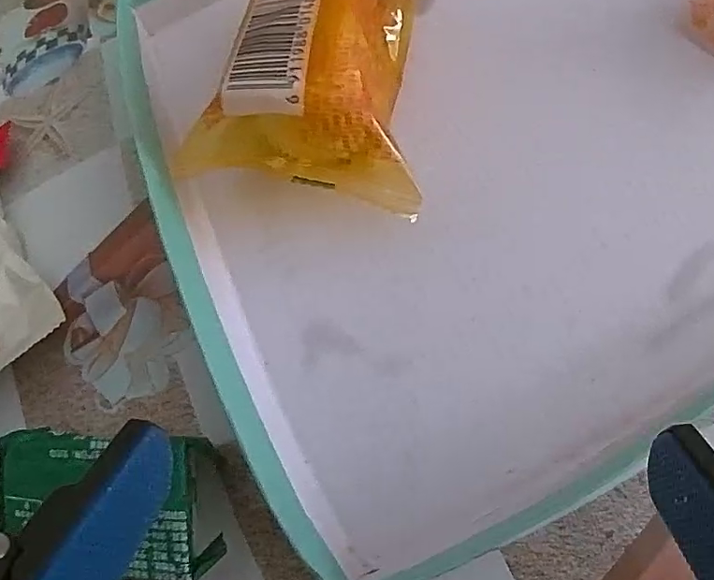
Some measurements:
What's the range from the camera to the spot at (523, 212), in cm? Close to 17.7 centimetres.
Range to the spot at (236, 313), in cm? The spot at (236, 313) sits about 17.8 centimetres away.
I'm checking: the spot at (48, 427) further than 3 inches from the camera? yep
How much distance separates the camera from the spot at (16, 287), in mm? 177 millimetres.
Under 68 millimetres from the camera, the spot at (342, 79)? nope
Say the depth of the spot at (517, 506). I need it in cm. Its depth is about 15.1 centimetres.
